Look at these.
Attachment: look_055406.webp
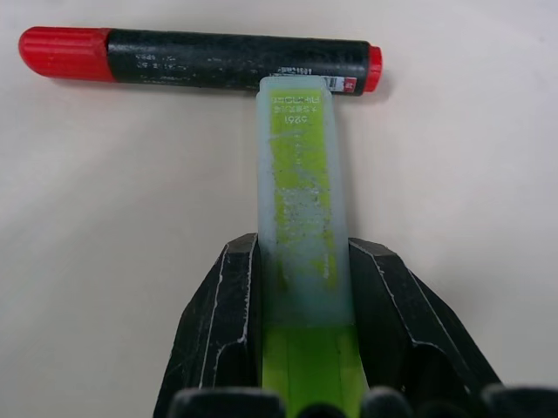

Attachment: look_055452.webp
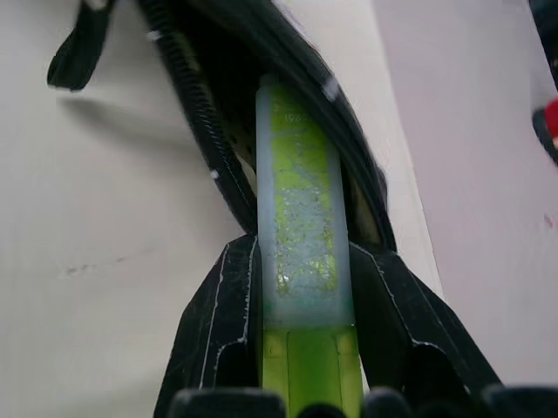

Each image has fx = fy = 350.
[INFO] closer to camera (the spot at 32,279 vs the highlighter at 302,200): The highlighter at 302,200.
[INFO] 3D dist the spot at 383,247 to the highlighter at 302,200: 24 mm.
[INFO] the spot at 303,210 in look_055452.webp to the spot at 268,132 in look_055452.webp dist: 25 mm.
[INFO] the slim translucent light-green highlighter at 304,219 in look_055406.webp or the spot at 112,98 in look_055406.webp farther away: The spot at 112,98 in look_055406.webp.
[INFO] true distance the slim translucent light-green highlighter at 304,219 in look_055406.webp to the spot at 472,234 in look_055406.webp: 60 mm.
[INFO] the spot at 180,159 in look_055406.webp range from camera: 116 mm.
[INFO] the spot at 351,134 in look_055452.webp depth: 88 mm.
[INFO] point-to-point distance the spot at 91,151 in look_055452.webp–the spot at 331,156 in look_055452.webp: 104 mm.
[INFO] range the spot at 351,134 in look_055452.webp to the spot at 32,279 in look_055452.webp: 119 mm.
